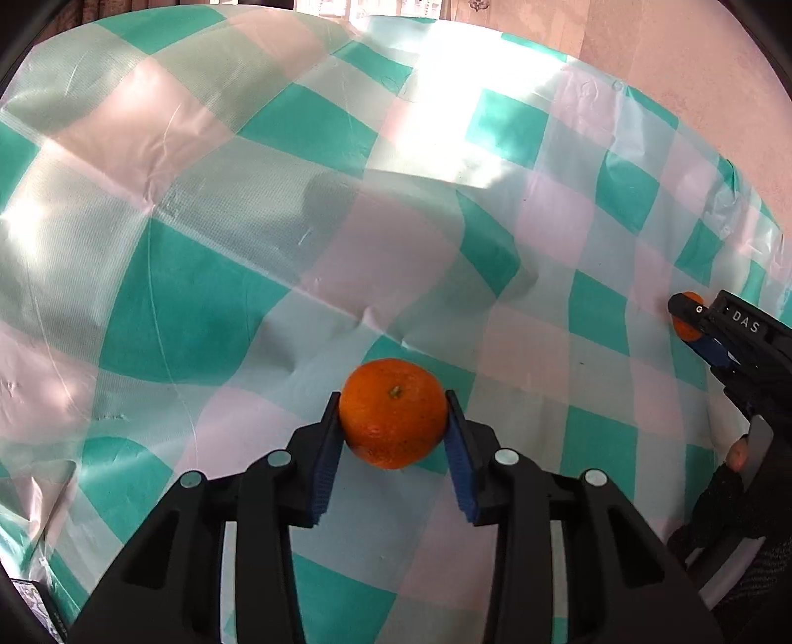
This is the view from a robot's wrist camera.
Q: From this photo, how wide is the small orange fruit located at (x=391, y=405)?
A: 37 mm.
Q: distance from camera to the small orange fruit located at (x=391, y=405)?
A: 96 mm.
